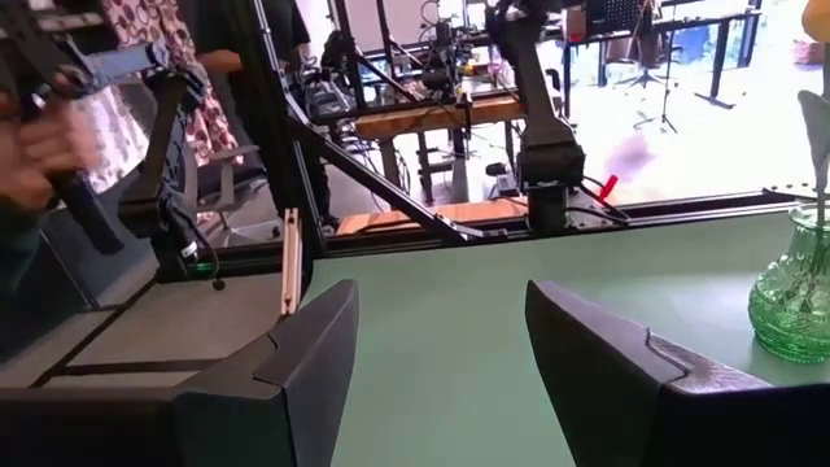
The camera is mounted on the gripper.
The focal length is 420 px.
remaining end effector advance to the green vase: 22 cm.
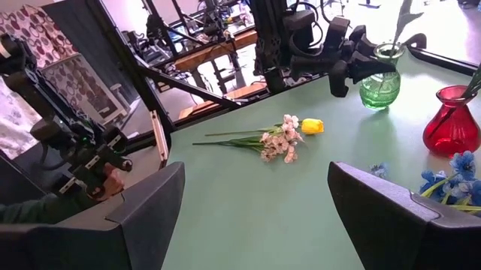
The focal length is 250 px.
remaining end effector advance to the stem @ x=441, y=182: 14 cm.
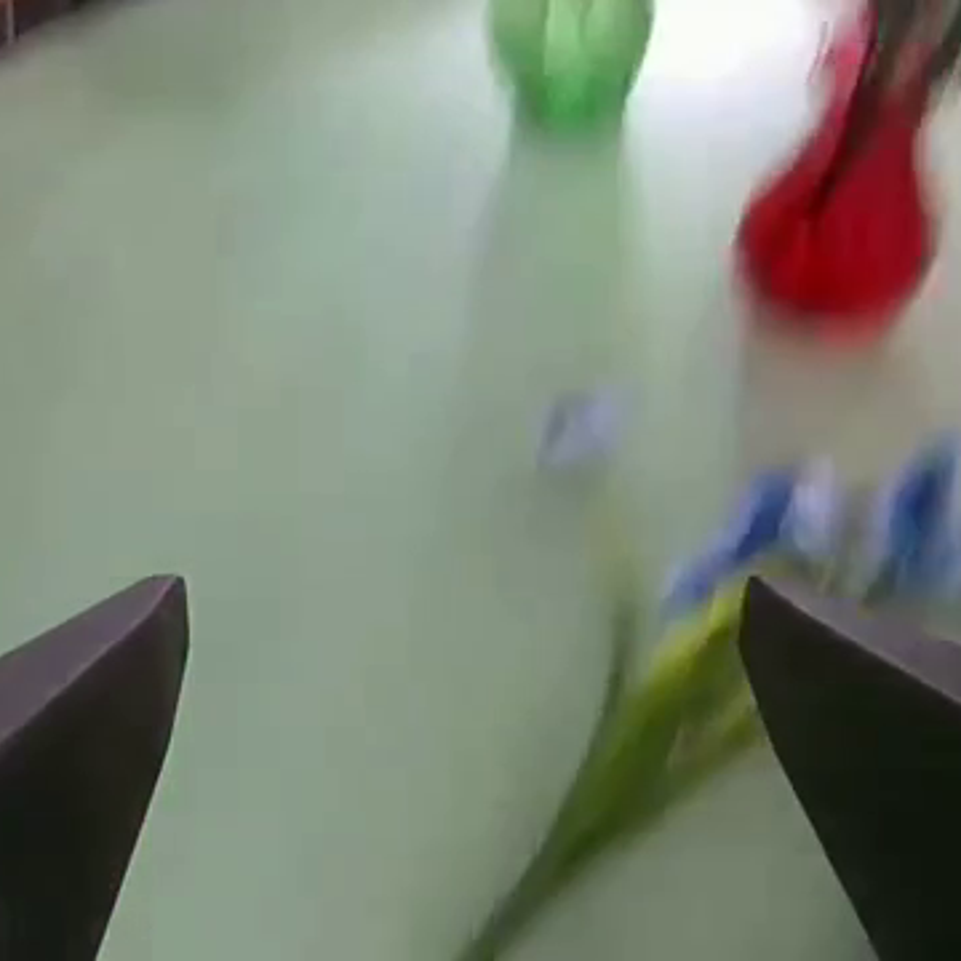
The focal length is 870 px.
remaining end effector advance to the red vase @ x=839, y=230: 20 cm.
